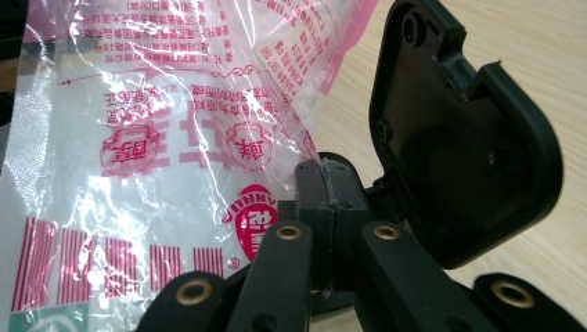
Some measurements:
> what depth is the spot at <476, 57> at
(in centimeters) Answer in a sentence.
The estimated depth of the spot at <476, 57> from the camera is 28.6 cm.
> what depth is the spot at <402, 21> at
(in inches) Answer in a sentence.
The distance between the lens and the spot at <402, 21> is 3.7 in.
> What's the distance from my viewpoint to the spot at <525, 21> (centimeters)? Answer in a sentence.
Relative to the camera, the spot at <525, 21> sits at a depth of 30.3 cm.
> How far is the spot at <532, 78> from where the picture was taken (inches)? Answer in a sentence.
In camera coordinates, the spot at <532, 78> has a depth of 10.4 in.
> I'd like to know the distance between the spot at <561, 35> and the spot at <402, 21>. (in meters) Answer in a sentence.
Measured in 3D, the distance from the spot at <561, 35> to the spot at <402, 21> is 0.305 m.
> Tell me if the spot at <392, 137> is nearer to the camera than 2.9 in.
no
